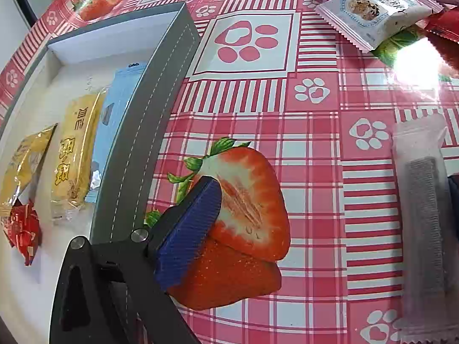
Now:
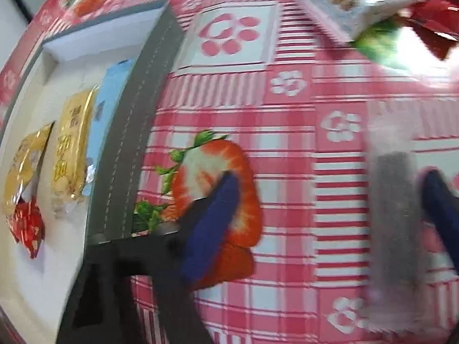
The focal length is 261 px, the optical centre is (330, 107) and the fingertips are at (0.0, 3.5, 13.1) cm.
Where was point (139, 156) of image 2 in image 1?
[150, 162]
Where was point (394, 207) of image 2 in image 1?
[427, 213]
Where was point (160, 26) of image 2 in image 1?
[175, 30]
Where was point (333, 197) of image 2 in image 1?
[363, 206]
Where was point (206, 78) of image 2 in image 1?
[224, 84]
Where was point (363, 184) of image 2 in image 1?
[393, 191]
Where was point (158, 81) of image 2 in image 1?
[172, 85]
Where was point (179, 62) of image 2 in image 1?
[194, 68]
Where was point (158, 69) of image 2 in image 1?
[172, 73]
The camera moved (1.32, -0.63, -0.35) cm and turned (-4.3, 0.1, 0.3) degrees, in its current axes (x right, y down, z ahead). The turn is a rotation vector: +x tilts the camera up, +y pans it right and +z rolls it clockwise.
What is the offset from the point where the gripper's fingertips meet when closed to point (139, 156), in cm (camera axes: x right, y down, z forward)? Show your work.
In image 1: (150, 162)
Lens distortion: too large to triangulate
Depth ≈ 11.7 cm
Right of the camera ≈ -10.9 cm
Down from the camera ≈ 2.8 cm
From the fingertips = (right, down, depth) - fingertips = (-10.9, 2.8, 11.7) - (0.0, 3.5, 13.1) = (-10.9, -0.7, -1.4) cm
Would closing now pinch that exact spot? no
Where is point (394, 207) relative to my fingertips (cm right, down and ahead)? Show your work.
In image 1: (427, 213)
Lens distortion: too large to triangulate
Depth ≈ 11.2 cm
Right of the camera ≈ 3.0 cm
Down from the camera ≈ 4.7 cm
From the fingertips = (right, down, depth) - fingertips = (3.0, 4.7, 11.2) - (0.0, 3.5, 13.1) = (3.0, 1.2, -1.9) cm
Would closing now pinch that exact spot? maybe
